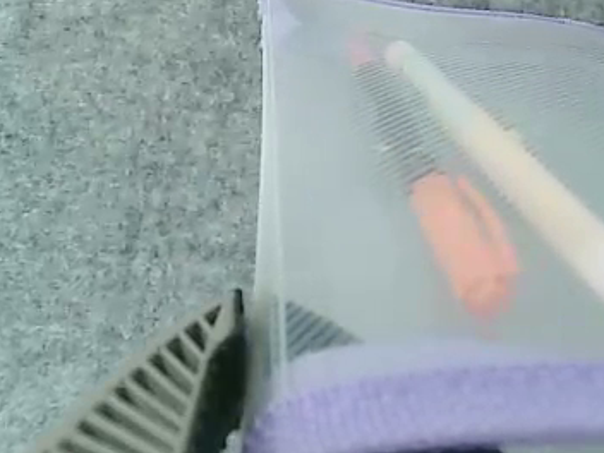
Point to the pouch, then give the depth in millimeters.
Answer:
(534,172), 251 millimeters

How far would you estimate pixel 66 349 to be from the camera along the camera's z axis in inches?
10.32

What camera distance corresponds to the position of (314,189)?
0.829 feet

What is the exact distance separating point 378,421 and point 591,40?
0.224m

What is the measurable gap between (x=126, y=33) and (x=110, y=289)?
3.53 inches

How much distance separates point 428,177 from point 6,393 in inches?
6.16

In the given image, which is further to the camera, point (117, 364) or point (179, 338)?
point (117, 364)

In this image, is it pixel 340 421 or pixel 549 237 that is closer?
pixel 340 421

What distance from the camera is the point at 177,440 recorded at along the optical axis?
3.73 inches

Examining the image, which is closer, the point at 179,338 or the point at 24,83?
the point at 179,338

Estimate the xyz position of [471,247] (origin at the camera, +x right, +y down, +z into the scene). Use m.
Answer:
(0.054, 0.007, 0.248)

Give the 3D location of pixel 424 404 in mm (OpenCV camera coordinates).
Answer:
(14, 20, 90)

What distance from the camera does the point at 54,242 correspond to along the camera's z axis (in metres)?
0.265

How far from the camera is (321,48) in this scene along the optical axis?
0.849 ft

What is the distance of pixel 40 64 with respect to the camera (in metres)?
0.270

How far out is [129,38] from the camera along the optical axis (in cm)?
27.1

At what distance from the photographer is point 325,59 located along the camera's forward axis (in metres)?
0.257
